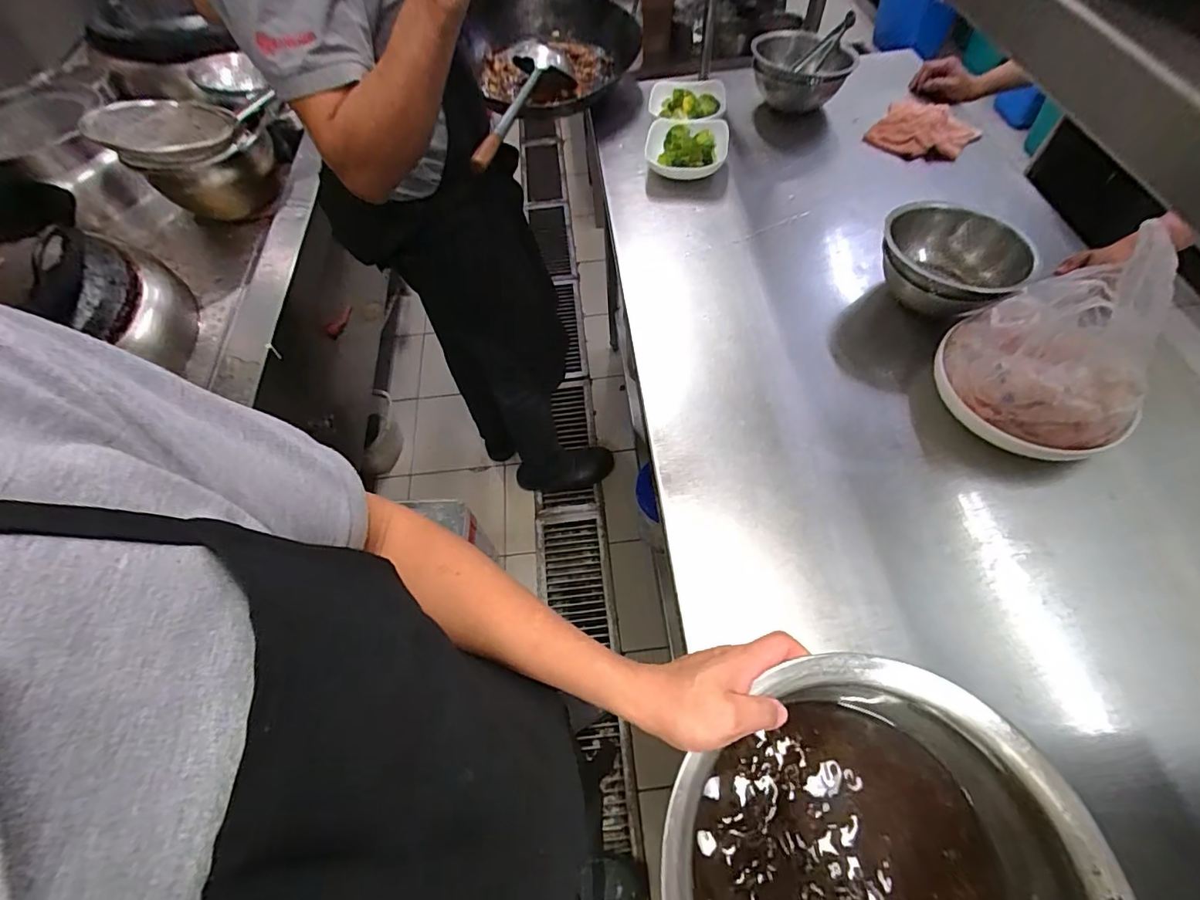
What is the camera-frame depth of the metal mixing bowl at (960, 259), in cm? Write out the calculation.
Opposite edges: (882, 261), (1039, 261)
Physical size across the line of sight ≈ 23.4 cm
Size in the image = 1039 - 882 = 157 px
Focal length ≈ 520 px
Distance from the camera = focal length × physical size / size in the image = 520 × 23.4 / 157 = 77.5 cm
